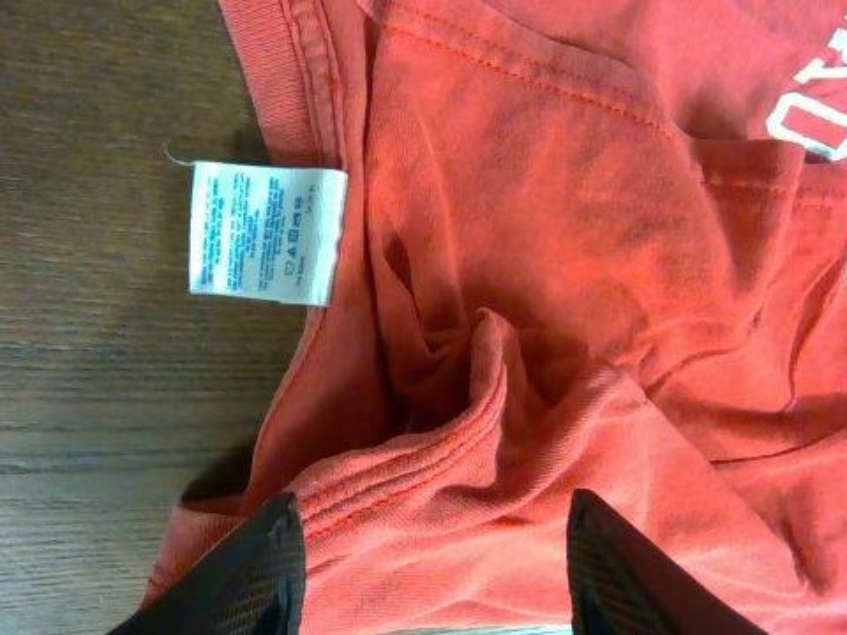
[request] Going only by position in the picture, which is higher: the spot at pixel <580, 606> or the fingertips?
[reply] The fingertips
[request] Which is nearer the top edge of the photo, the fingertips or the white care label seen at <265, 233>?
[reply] The white care label seen at <265, 233>
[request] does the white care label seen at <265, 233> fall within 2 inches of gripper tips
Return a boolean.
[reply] False
